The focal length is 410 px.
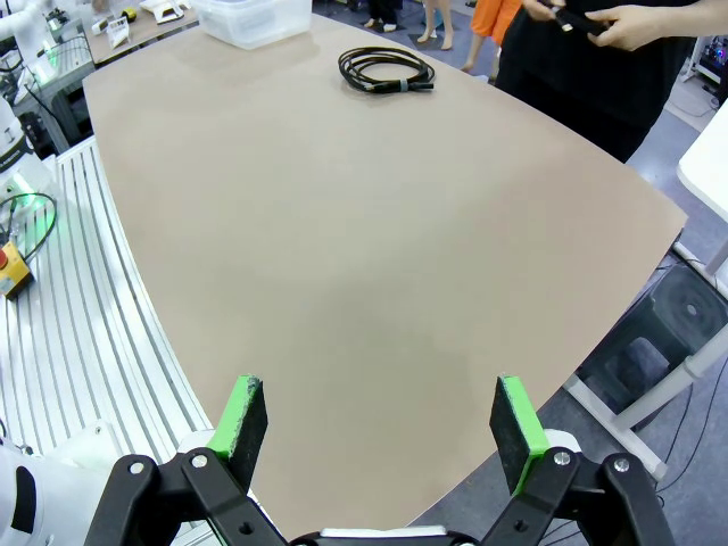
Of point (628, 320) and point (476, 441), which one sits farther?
point (628, 320)

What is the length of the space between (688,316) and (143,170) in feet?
4.16

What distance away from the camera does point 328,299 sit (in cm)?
37.0

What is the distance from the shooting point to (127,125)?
60.2cm

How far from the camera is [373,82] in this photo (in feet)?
1.93

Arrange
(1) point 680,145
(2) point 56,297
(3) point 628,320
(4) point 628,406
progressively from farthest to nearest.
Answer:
(1) point 680,145 → (4) point 628,406 → (3) point 628,320 → (2) point 56,297

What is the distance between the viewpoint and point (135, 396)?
46.6cm

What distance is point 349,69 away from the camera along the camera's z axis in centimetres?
62.9

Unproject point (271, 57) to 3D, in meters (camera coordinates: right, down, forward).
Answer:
(-0.187, -0.449, 0.717)

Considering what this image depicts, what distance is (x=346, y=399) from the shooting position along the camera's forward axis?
0.31 metres

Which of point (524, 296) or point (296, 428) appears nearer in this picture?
point (296, 428)

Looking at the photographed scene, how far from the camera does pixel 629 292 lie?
0.36 metres

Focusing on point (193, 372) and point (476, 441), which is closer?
point (476, 441)

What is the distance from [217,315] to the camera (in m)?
0.36

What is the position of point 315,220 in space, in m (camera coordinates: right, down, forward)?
(-0.053, -0.067, 0.431)

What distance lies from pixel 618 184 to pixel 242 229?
473 mm

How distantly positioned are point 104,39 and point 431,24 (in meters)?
2.34

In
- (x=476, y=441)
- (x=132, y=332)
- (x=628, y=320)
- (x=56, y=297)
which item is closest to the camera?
(x=476, y=441)

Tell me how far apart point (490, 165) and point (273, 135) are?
0.964 ft

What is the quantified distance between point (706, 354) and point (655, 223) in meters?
0.52

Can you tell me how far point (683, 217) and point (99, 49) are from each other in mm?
2256

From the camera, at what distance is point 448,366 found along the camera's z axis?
32.6cm

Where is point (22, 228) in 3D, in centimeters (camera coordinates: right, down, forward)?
(-76.9, -12.3, 68.3)
